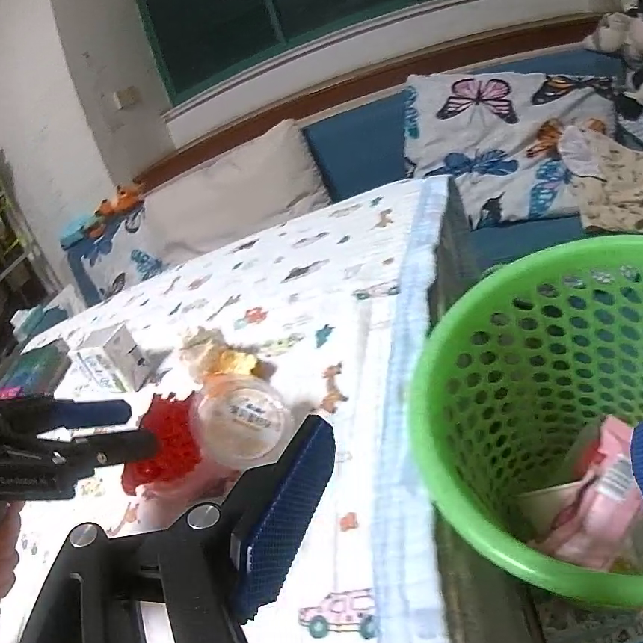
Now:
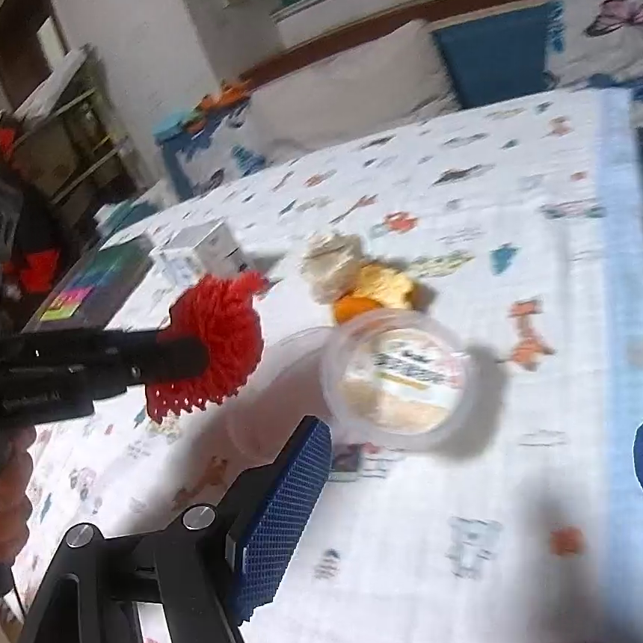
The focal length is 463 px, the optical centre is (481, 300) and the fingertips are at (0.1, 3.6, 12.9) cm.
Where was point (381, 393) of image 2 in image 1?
[232, 432]
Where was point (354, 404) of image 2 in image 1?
[214, 439]
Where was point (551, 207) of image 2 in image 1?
[362, 290]
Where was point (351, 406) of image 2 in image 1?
[213, 441]
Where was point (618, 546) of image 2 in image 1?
[379, 521]
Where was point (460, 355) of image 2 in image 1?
[283, 408]
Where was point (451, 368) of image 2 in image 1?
[276, 417]
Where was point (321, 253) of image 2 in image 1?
[193, 344]
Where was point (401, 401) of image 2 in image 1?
[243, 438]
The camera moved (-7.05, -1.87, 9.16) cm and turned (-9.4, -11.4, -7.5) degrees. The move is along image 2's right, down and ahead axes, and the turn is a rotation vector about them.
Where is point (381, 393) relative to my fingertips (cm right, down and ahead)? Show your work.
Same point in image 1: (232, 432)
Lens distortion: too large to triangulate
Estimated depth ≈ 20.2 cm
Right of the camera ≈ -4.5 cm
Down from the camera ≈ 4.2 cm
Offset = (right, down, depth) - fingertips = (-4.5, 4.2, 20.2) - (0.1, 3.6, 12.9) = (-4.6, 0.6, 7.3) cm
Is that point where the fingertips would close? no
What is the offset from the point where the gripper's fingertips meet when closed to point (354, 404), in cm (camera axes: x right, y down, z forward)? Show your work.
Same point in image 1: (214, 439)
Lens distortion: too large to triangulate
Estimated depth ≈ 19.4 cm
Right of the camera ≈ -5.6 cm
Down from the camera ≈ 4.5 cm
Offset = (right, down, depth) - fingertips = (-5.6, 4.5, 19.4) - (0.1, 3.6, 12.9) = (-5.7, 0.9, 6.5) cm
Is that point where the fingertips would close? no
